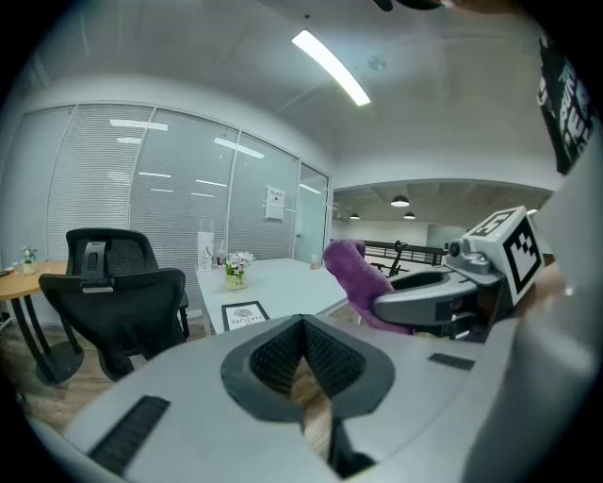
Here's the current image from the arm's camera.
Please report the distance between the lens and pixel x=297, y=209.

2.35 m

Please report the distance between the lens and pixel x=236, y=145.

1.57 m

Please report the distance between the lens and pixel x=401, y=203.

3.08 m

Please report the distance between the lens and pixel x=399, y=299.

0.11 m

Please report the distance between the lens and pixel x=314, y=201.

2.71 m

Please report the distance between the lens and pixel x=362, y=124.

2.47 m

